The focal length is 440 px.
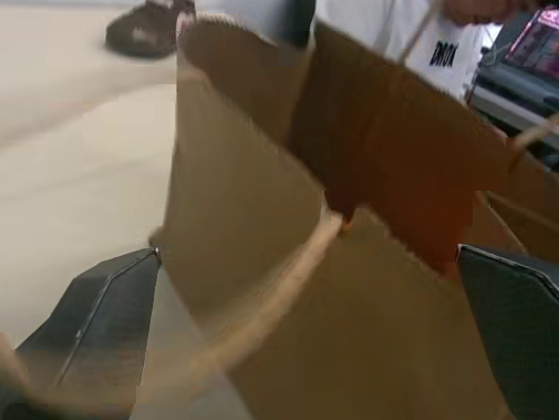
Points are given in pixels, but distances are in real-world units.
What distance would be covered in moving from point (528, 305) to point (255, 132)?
9.3 cm

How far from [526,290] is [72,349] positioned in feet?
0.243

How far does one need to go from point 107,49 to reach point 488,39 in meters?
0.857

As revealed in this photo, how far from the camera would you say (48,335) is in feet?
0.194

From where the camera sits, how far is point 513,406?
0.078m

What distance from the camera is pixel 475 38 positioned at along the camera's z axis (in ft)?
3.222

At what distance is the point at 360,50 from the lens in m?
0.256

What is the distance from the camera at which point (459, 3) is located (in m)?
0.909

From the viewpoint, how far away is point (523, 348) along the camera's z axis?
76 mm

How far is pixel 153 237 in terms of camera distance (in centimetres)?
27.0

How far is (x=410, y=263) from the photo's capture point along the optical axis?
0.114 meters

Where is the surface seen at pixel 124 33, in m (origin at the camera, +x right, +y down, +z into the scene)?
(-0.202, -0.228, 0.560)

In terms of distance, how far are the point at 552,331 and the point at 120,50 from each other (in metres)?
0.620

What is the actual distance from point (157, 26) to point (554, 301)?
0.619 metres

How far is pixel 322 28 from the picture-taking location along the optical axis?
25.1cm

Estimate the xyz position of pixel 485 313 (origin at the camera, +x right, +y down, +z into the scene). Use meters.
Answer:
(0.042, 0.021, 0.090)

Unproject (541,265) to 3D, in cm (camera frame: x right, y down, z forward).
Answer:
(4.7, 1.0, 7.9)
